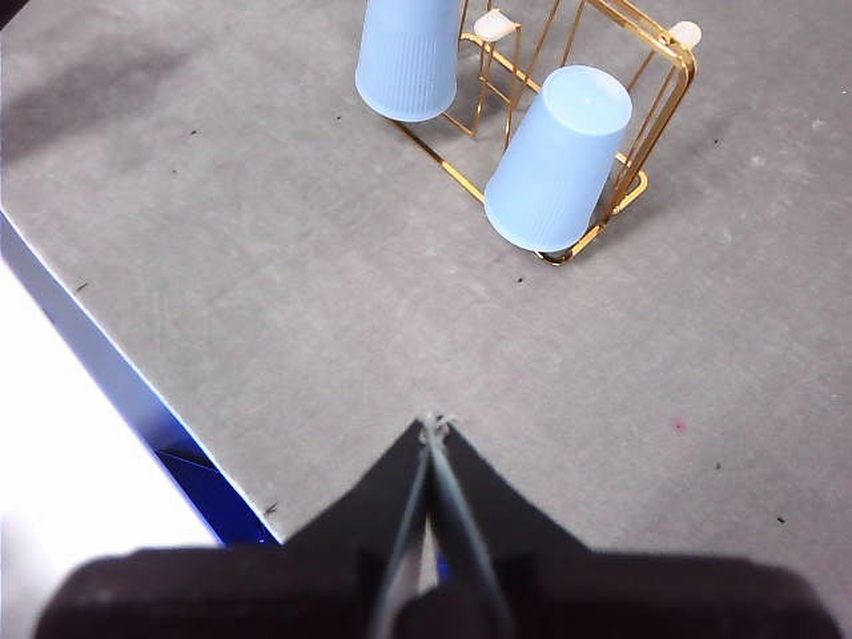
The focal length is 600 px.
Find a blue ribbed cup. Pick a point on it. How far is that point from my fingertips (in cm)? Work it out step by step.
Where the fingertips would meet: pixel (441, 461), depth ≈ 12.3 cm
Blue ribbed cup: pixel (409, 39), depth ≈ 41.5 cm
Ahead = object depth - fingertip depth = 41.5 - 12.3 = 29.2 cm
Right of the fingertips ≈ -2.0 cm
Down from the fingertips ≈ -22.1 cm
Straight-line distance = √(ahead² + right² + down²) = √(29.2² + (-2.0)² + (-22.1)²) = 36.7 cm
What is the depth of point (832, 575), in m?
0.407
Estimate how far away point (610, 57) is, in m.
0.576
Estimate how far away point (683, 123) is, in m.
0.549
